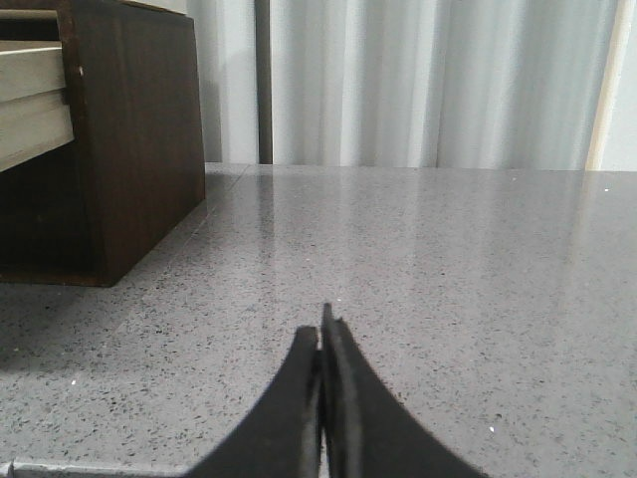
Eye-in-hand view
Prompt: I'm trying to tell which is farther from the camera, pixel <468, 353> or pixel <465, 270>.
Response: Pixel <465, 270>.

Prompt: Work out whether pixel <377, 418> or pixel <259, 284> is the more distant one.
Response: Pixel <259, 284>.

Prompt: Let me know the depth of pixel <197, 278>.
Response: 40.1 cm.

